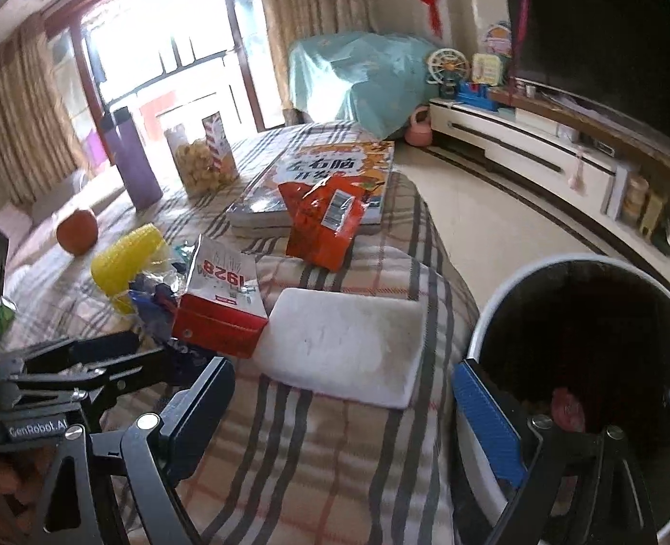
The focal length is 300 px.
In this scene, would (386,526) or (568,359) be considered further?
(568,359)

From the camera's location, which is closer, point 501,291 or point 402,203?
point 501,291

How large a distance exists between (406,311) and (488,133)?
147.0 cm

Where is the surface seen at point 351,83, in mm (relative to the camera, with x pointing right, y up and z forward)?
(86, 1042, 1393)

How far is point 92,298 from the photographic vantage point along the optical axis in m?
0.27

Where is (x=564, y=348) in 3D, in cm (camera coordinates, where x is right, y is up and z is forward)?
(18.8, -6.1, 18.3)

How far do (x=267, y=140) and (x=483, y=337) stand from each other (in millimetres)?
563

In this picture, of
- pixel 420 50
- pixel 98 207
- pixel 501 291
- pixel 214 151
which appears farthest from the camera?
pixel 420 50

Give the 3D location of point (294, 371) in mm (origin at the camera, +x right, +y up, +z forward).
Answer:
(-19, -47, 135)

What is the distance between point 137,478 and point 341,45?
2317 mm

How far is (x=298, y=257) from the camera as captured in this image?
0.24 metres

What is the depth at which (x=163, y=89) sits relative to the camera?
2668 mm

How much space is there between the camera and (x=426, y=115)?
155.6 cm

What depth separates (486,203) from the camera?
1.14m

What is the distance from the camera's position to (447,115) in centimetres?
140.6

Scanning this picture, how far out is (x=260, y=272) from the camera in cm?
23.0

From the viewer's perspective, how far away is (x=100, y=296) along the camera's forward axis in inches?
10.57

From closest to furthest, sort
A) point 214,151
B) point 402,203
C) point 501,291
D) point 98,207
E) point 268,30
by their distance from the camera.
point 501,291 < point 402,203 < point 214,151 < point 98,207 < point 268,30

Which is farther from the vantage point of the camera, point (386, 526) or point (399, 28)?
point (399, 28)

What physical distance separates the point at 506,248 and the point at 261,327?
1.01 m

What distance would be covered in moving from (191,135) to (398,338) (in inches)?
15.83

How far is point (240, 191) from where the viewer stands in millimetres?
392

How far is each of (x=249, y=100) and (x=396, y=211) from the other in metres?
2.44
